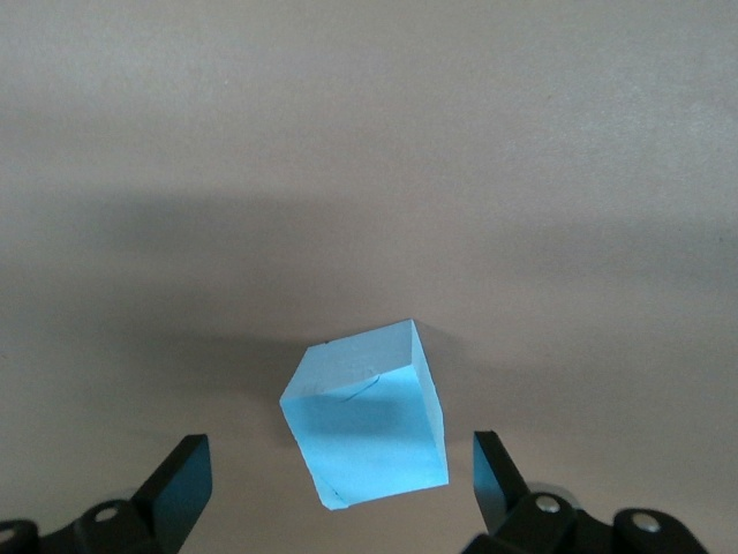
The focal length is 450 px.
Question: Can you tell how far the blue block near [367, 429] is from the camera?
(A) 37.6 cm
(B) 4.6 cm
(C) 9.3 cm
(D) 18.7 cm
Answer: (D) 18.7 cm

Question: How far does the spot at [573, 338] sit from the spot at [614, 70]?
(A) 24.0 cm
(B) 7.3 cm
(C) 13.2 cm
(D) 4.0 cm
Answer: (C) 13.2 cm

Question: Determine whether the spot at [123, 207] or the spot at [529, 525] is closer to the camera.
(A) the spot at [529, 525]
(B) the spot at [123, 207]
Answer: (A) the spot at [529, 525]

